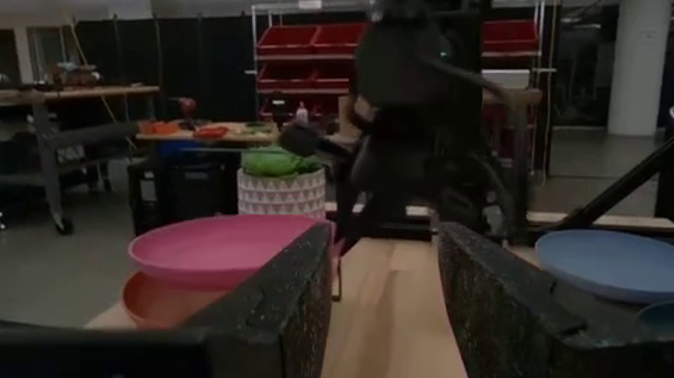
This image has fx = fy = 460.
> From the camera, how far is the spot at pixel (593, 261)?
About 62.0 cm
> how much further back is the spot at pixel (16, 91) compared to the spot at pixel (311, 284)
About 329.5 cm
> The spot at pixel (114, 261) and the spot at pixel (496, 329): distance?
About 325.4 cm
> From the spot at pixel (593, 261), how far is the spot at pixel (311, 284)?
About 65.7 cm
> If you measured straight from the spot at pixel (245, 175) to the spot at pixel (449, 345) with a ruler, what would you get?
About 37.6 cm
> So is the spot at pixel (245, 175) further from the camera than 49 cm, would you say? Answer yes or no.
Yes
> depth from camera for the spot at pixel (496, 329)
About 7.5 cm
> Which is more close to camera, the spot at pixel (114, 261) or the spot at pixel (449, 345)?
The spot at pixel (449, 345)
